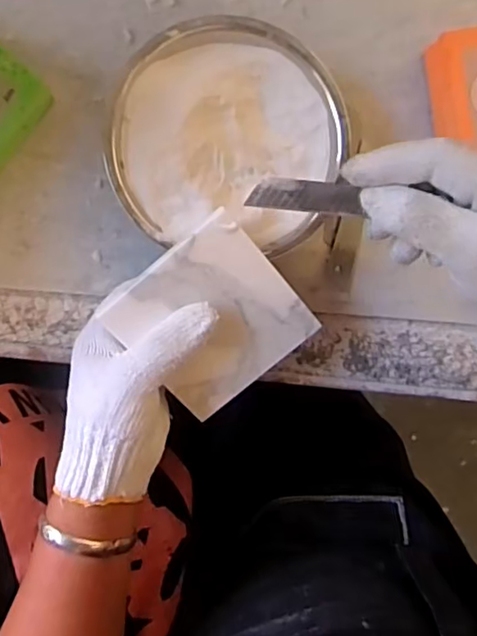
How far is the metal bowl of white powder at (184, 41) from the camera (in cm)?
38.4
